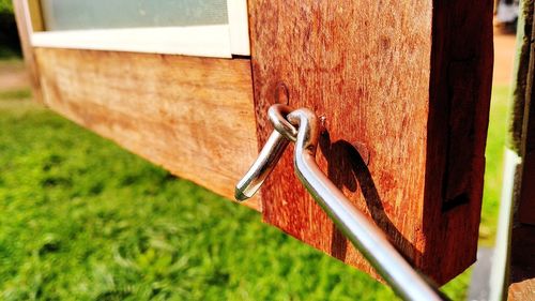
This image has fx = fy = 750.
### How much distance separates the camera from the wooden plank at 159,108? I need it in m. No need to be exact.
about 0.82 meters

